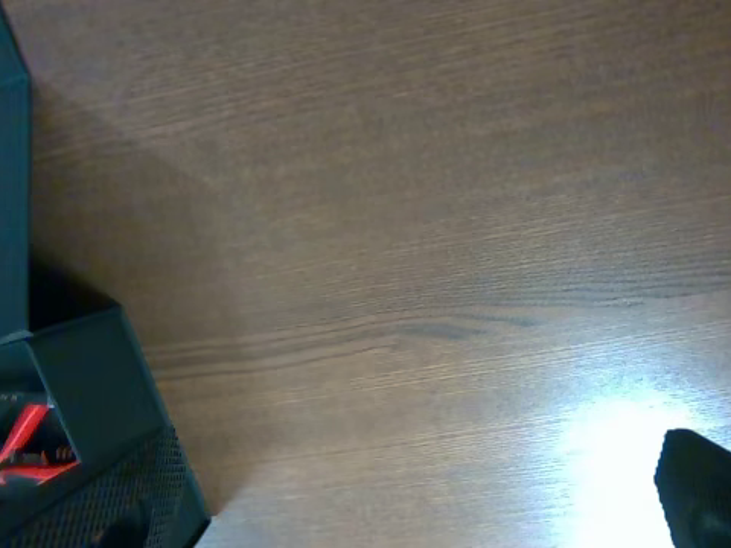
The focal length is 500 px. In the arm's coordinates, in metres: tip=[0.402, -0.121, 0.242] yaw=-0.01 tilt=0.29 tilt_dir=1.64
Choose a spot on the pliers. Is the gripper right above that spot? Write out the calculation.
Pliers: at (12, 463)
Where the gripper would land: (429, 271)
Gap right in the image ≈ -0.301 m
Gap up in the image ≈ -0.141 m
Image right, in the arm's axes = (cos(yaw), sin(yaw)) = (cos(-0.01), sin(-0.01)) = (1.000, -0.010)
Image up, in the arm's axes = (-sin(yaw), cos(yaw)) = (0.010, 1.000)
Move = gap right × image right + gap up × image up = -0.301 × (1.000, -0.010) + (-0.141) × (0.010, 1.000) = (-0.302, -0.138) m
New position = tip + move = (0.402, -0.121) + (-0.302, -0.138) = (0.100, -0.259) m
Length of the move = √((-0.302)² + (-0.138)²) = 0.332 m
Lined up (within 0.02 m)? 0.332 ≥ 0.02, so no
